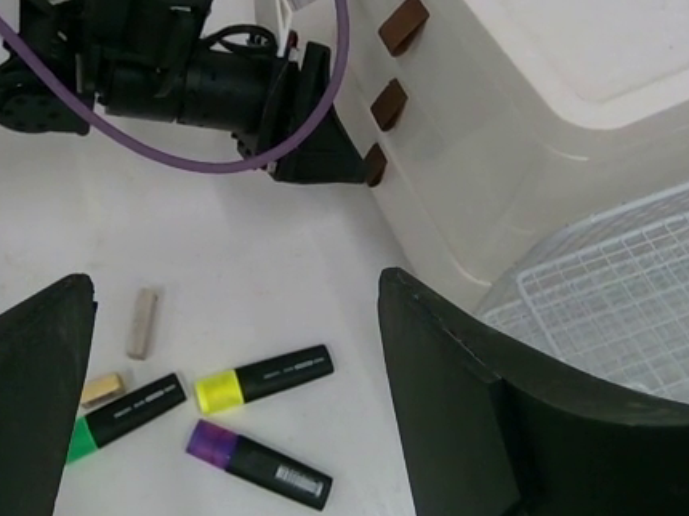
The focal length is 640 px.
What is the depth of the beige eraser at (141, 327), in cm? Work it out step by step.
True size: about 5.9 cm
Endpoints: (136, 357), (149, 286)
Size in pixels = sqrt((149 - 136)^2 + (357 - 286)^2) = 72 px
Distance from the camera = focal length * true size / size in pixels = 640 * 5.9 / 72 = 52.4 cm
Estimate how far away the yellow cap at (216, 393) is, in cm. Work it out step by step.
True size: about 3.3 cm
Endpoints: (197, 399), (240, 386)
Size in pixels = sqrt((240 - 197)^2 + (399 - 386)^2) = 45 px
Distance from the camera = focal length * true size / size in pixels = 640 * 3.3 / 45 = 46.9 cm
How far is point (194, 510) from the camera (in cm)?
44.1
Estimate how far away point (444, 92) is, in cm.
38.2
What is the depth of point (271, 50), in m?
0.428
